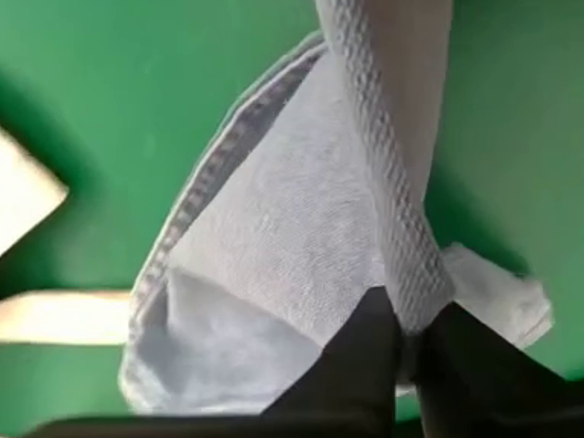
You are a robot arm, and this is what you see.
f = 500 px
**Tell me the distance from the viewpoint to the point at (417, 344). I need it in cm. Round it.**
about 9 centimeters

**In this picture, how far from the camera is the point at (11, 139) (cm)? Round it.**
about 24 centimeters

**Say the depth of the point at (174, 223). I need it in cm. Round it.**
about 23 centimeters

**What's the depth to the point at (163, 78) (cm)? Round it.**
about 22 centimeters

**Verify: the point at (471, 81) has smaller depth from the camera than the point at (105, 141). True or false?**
true

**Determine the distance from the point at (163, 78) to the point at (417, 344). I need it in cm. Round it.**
about 17 centimeters

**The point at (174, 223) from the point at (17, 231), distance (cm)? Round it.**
about 7 centimeters

